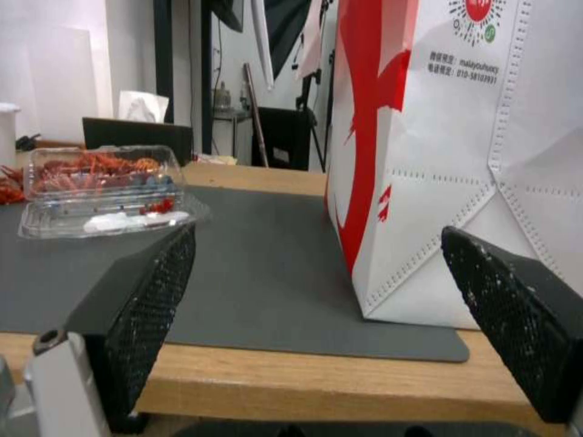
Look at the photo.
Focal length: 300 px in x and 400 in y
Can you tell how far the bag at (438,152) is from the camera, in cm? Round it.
I'd say 22 centimeters.
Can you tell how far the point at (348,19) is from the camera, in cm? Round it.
I'd say 33 centimeters.
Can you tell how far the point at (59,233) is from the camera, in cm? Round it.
I'd say 33 centimeters.
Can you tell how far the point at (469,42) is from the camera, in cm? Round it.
I'd say 20 centimeters.
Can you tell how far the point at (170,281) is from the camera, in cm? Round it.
I'd say 10 centimeters.
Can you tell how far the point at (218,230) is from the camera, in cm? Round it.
I'd say 40 centimeters.
